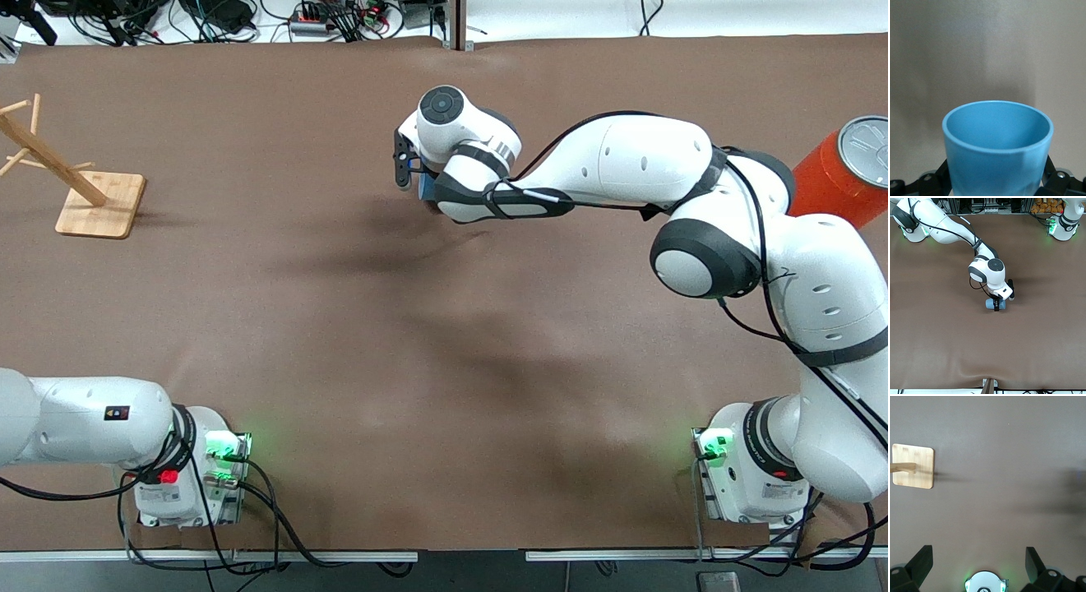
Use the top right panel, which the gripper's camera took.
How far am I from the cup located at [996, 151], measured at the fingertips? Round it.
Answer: 0.08m.
